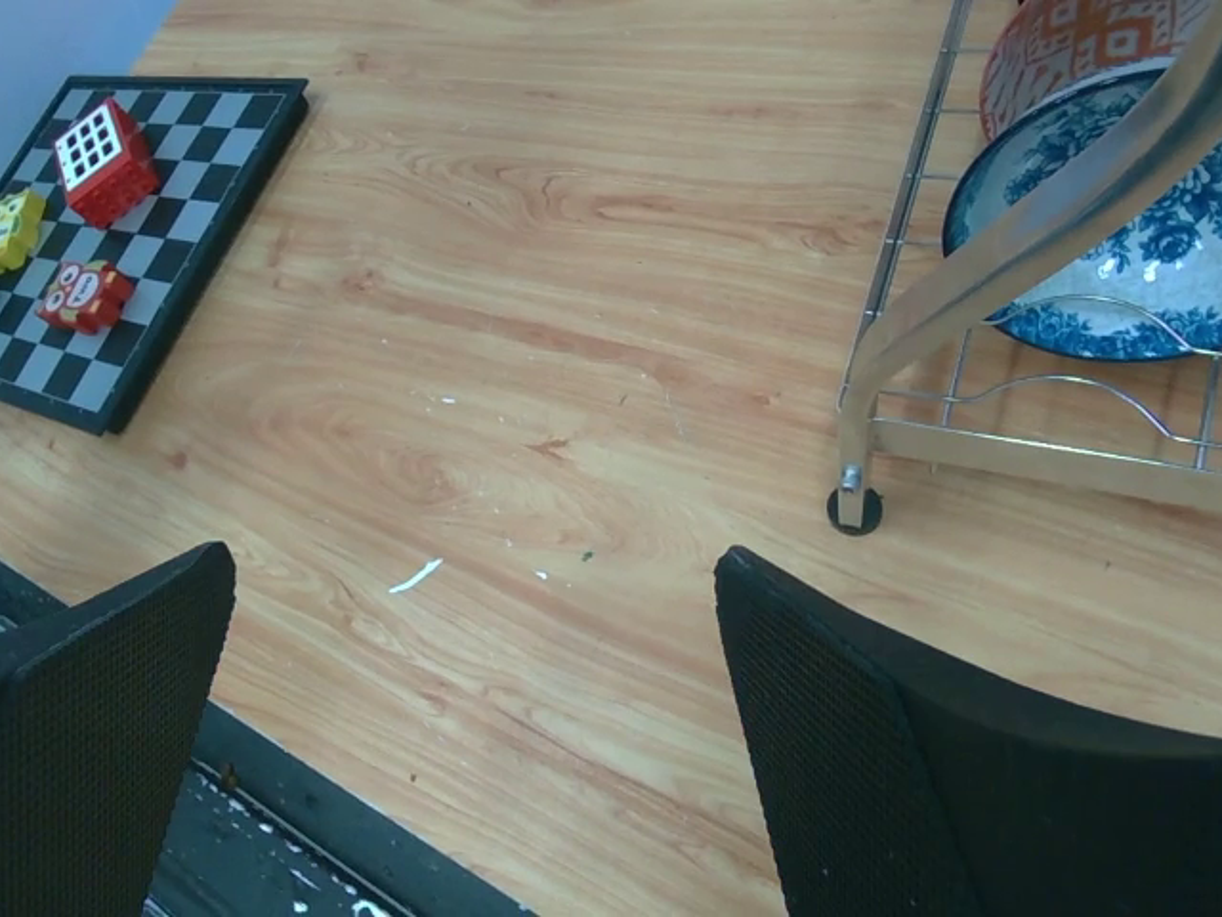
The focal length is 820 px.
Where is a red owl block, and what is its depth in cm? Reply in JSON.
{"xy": [86, 295], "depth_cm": 59.3}
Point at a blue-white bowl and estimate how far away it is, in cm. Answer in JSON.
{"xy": [1205, 268], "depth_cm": 30.9}
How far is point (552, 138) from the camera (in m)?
0.54
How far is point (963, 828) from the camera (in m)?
0.07
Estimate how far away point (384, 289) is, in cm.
53.9
